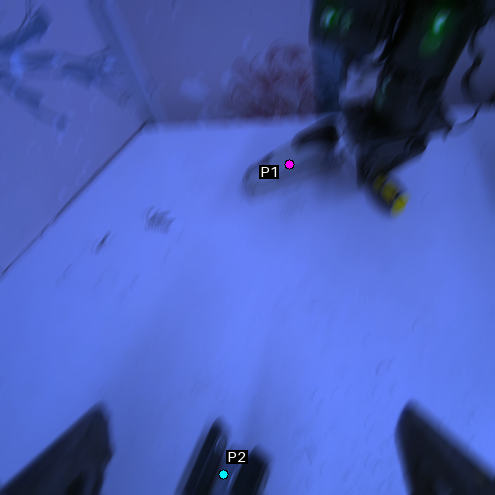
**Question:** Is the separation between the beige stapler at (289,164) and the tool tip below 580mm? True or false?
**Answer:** true

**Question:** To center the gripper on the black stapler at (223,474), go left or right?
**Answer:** left

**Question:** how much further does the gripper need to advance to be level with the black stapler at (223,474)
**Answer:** 59mm

